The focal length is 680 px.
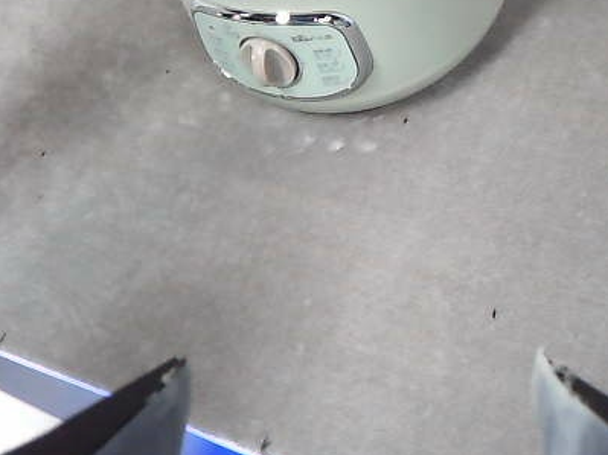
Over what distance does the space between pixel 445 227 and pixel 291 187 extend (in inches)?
4.70

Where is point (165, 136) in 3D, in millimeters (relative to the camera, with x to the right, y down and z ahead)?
(-109, -73, 563)

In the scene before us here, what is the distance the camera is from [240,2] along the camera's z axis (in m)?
0.42

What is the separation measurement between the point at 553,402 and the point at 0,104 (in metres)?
0.61

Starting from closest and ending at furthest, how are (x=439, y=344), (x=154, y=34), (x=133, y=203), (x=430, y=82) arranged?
(x=439, y=344) < (x=430, y=82) < (x=133, y=203) < (x=154, y=34)

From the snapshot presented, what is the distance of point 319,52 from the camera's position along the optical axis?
0.43m

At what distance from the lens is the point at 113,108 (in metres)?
0.59

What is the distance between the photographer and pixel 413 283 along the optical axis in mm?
442

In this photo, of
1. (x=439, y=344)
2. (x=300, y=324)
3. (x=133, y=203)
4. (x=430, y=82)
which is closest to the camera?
(x=439, y=344)

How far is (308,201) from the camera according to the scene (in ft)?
1.63

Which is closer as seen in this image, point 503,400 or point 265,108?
point 503,400

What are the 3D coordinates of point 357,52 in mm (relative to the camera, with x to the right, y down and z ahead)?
(34, -110, 433)

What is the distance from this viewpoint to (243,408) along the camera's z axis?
437 millimetres

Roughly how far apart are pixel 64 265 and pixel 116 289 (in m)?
0.05

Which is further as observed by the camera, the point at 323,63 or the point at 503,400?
the point at 323,63

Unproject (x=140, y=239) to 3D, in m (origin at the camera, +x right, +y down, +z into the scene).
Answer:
(-0.119, 0.009, 0.522)

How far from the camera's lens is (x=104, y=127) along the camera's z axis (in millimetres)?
585

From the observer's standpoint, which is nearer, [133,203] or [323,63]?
[323,63]

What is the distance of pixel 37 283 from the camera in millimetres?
530

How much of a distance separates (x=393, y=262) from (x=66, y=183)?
0.28 metres

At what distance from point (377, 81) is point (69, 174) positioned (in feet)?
0.87

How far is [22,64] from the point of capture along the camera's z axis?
64.7cm

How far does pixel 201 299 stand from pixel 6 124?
263mm
